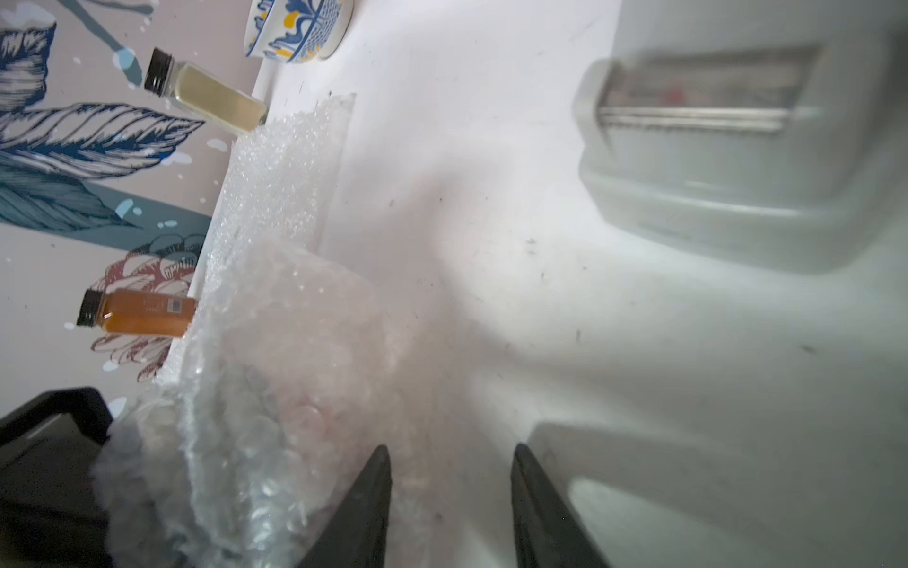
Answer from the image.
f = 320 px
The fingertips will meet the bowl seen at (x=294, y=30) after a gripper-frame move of 4.6 inches left, 5.4 inches up and 8.8 inches forward.
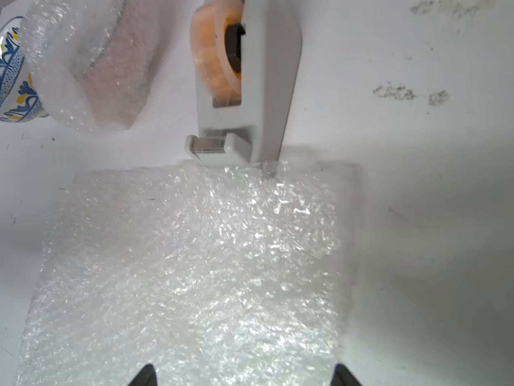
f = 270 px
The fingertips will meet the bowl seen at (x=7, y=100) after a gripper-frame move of 10.0 inches left, 2.7 inches up and 9.8 inches forward.
